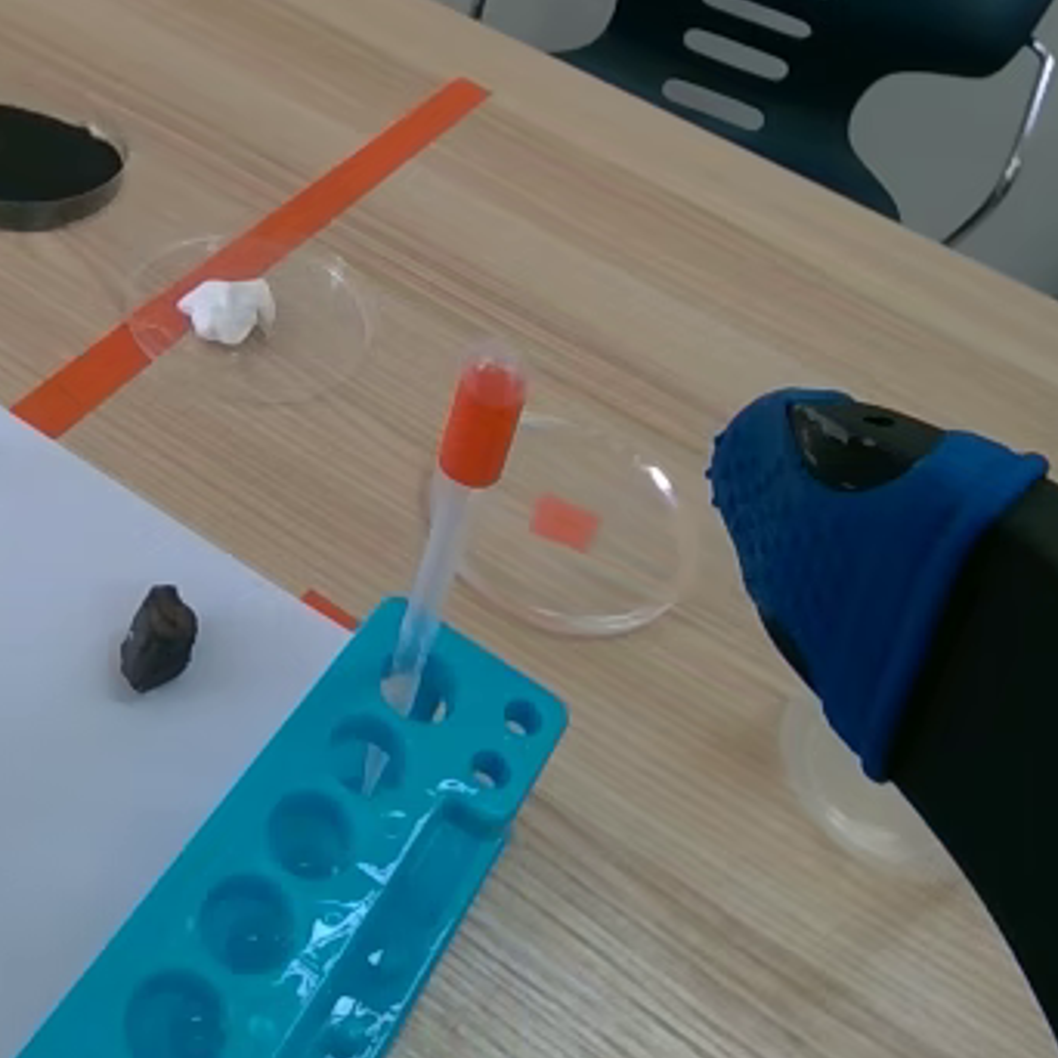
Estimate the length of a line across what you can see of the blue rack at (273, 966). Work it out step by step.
Real span ≈ 5.3 cm
Edges: (175, 860), (394, 1036)
Span in the image = sqrt((394 - 175)^2 + (1036 - 860)^2) = 281 px
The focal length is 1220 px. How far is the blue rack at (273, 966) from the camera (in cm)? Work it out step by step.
Depth = focal length * real span / span in the image = 1220 * 5.3 / 281 = 23.0 cm
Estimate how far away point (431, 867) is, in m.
0.248
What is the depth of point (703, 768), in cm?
35.5
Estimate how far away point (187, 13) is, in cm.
60.2
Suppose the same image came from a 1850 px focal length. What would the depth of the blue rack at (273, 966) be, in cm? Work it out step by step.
Depth = focal length * real span / span in the image = 1850 * 5.3 / 281 = 34.9 cm
